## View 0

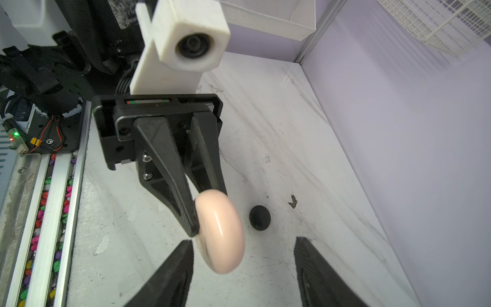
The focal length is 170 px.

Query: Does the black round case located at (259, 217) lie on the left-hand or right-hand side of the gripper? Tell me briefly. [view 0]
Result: Going by the photo, right.
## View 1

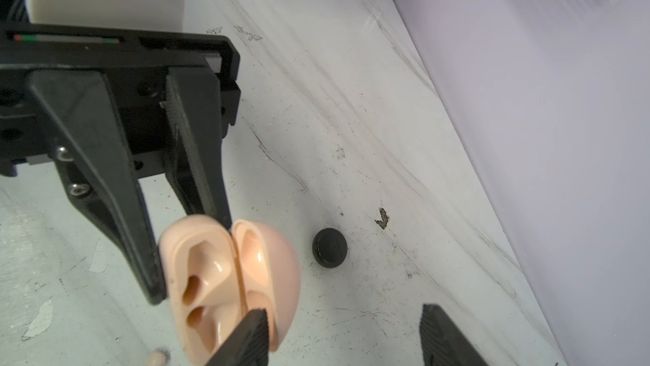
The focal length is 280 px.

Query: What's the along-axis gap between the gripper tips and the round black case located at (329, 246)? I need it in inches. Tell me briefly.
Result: Roughly 9 in ahead of the tips.
